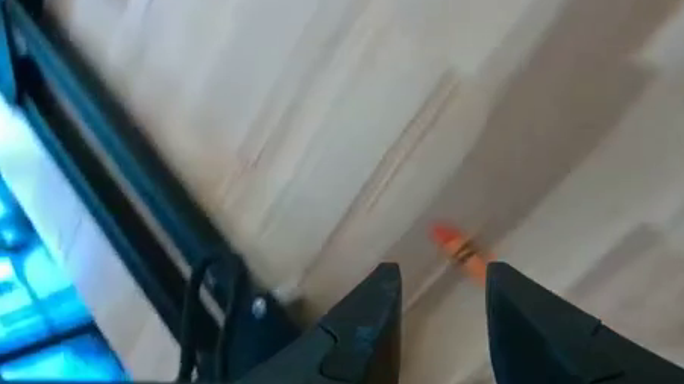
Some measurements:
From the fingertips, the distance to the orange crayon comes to 115 millimetres.
